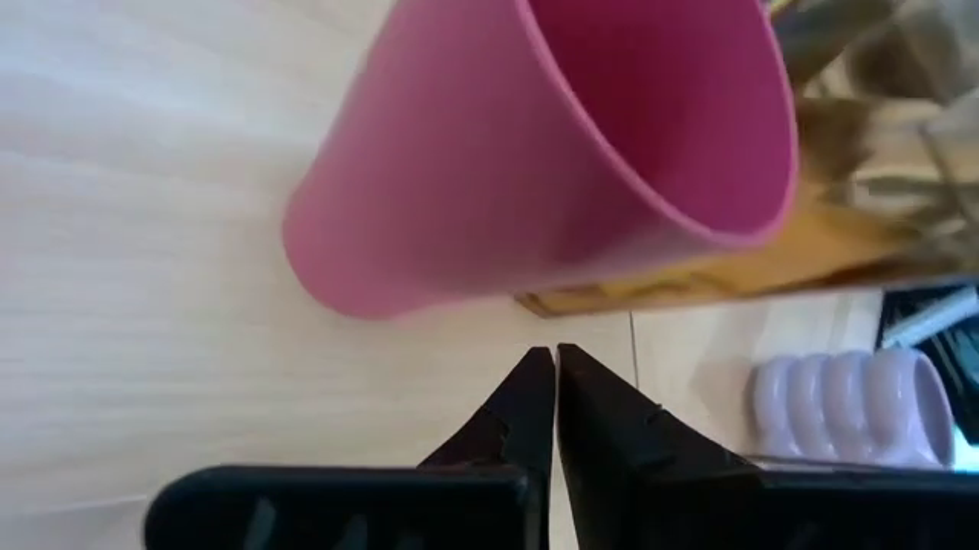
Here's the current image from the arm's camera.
Input: From where the fingers are now, what move reaches the red cup located at <566, 153>? Give all three directions. In metres, please. No need to be exact. Digits only. Use signs: + is right and up and forward.
Output: (0.00, 0.05, -0.03)
